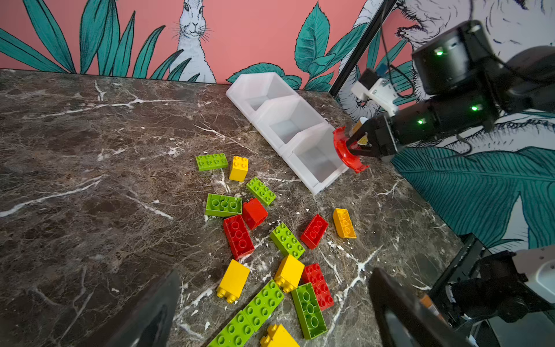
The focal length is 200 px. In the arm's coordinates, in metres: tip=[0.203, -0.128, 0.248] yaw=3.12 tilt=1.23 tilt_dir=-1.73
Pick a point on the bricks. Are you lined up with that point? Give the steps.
Bricks: pixel (237, 237)
Where the gripper would land if lowered vertically: (205, 330)
Offset right in the picture ≈ 0.025 m
Offset up in the picture ≈ 0.114 m
Picture right, in the arm's axes = (cos(yaw), sin(yaw)) = (cos(3.12), sin(3.12)) = (-1.000, 0.022)
Picture up, in the arm's axes = (-sin(yaw), cos(yaw)) = (-0.022, -1.000)
Move = offset right · picture right + offset up · picture up = 0.025 · (-1.000, 0.022) + 0.114 · (-0.022, -1.000) = (-0.028, -0.113) m
New position = tip + move = (0.203, -0.128) + (-0.028, -0.113) = (0.175, -0.241) m
Distance to move = √((-0.028)² + (-0.113)²) = 0.116 m
Lined up (within 0.02 m)? 0.116 ≥ 0.02, so no
